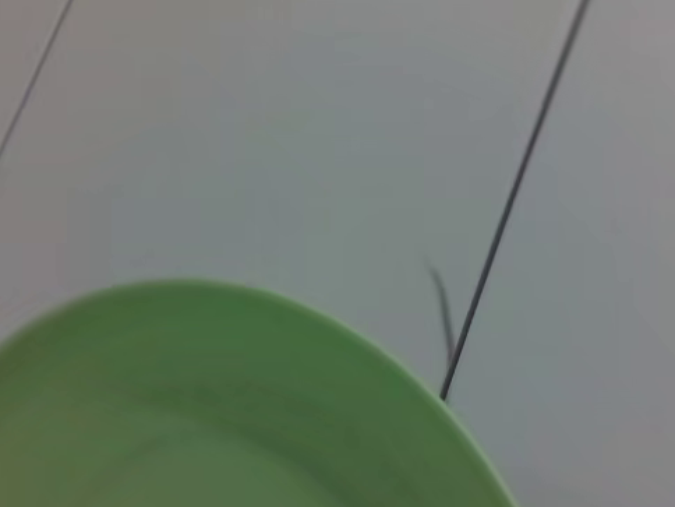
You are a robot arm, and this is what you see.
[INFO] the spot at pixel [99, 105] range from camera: 24.9 in
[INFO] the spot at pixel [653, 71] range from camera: 20.0 in
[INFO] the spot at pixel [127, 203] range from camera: 23.6 in
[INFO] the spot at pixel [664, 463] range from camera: 17.5 in
